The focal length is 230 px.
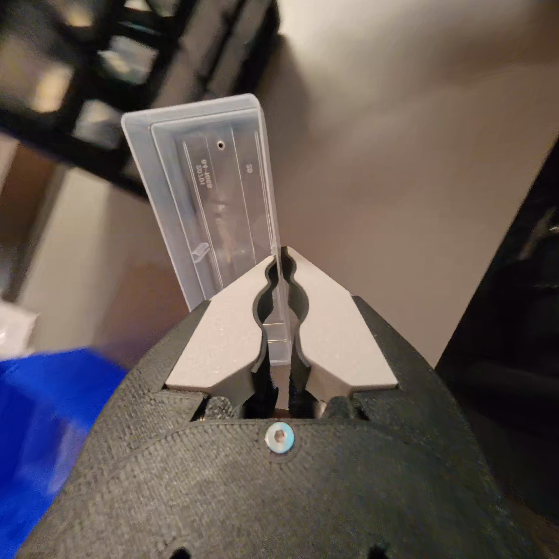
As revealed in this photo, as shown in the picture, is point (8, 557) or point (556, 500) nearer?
point (8, 557)

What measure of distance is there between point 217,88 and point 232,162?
18.7 cm

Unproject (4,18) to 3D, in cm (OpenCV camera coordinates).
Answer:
(-13.2, -12.5, 11.3)

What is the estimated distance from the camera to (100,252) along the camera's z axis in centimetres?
34.5

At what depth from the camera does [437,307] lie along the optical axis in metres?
0.250

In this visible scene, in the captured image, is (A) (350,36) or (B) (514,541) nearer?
(B) (514,541)

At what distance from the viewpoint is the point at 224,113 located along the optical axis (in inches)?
4.57

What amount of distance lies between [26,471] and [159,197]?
0.464 meters

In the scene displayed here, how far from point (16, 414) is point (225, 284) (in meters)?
0.357

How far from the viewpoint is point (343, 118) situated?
10.84 inches

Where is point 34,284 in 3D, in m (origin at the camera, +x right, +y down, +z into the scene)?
(-0.385, 0.008, 0.369)

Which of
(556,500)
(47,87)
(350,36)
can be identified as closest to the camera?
(47,87)

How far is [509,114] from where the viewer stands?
239 mm

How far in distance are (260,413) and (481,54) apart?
458 mm

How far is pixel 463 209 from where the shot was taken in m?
0.247

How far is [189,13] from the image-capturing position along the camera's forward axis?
196mm

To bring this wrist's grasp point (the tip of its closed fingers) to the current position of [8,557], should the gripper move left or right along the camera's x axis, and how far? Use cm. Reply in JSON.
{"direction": "left", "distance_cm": 29.9}

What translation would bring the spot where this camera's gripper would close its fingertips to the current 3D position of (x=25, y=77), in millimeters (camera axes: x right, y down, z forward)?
(-139, -95, -24)

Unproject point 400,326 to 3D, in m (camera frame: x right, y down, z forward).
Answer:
(0.133, 0.051, 0.258)

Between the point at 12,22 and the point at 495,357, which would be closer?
the point at 12,22

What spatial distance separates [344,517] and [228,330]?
0.055 meters

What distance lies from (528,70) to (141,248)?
48.4 cm

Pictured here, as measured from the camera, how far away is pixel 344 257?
0.272 meters

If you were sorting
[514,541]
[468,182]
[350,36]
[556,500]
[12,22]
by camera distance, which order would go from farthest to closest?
[556,500] → [350,36] → [468,182] → [12,22] → [514,541]

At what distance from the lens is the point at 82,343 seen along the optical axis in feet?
1.138

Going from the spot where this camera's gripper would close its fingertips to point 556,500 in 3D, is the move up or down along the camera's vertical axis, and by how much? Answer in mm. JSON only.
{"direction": "down", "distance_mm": 294}

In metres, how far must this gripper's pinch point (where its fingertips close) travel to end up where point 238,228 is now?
0.032
